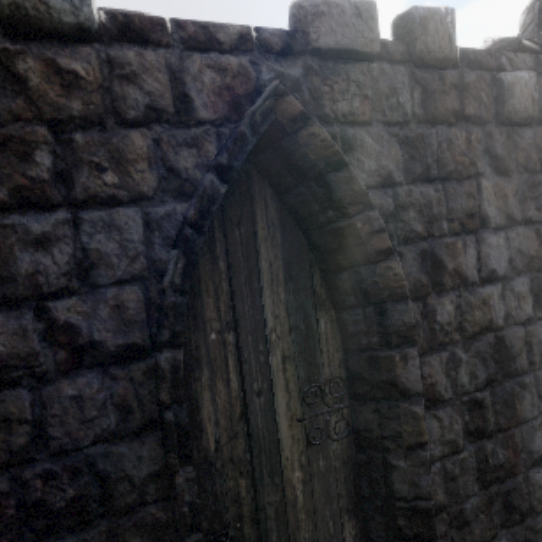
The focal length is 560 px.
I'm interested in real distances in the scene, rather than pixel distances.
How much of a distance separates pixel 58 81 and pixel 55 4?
33 centimetres

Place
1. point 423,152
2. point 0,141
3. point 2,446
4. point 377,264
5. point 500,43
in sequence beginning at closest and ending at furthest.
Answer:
point 2,446, point 0,141, point 377,264, point 423,152, point 500,43

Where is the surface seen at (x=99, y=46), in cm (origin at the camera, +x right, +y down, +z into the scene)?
(-91, -114, 306)

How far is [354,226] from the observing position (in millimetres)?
4166

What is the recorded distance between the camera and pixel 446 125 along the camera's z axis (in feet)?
15.8

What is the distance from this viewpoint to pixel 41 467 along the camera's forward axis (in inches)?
102

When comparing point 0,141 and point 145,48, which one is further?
point 145,48

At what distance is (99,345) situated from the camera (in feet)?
9.40

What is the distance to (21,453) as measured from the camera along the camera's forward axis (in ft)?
8.32

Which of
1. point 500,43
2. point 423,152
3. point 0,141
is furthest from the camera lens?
point 500,43

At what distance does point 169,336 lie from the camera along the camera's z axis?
3147mm

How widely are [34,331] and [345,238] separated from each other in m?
2.36

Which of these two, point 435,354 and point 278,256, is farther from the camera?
point 435,354

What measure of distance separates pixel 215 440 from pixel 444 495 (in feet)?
6.49

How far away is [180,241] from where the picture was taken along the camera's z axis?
3.19 m

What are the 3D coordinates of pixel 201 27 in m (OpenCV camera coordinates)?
(-0.43, -1.36, 3.50)

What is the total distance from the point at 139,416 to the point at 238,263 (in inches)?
52.2

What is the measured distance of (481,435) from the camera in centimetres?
478

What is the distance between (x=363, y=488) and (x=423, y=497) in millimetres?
428

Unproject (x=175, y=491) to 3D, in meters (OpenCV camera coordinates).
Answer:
(-0.54, 1.25, 3.00)

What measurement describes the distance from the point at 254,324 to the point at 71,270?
4.78ft

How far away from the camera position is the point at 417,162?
15.1 feet

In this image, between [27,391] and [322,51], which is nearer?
[27,391]
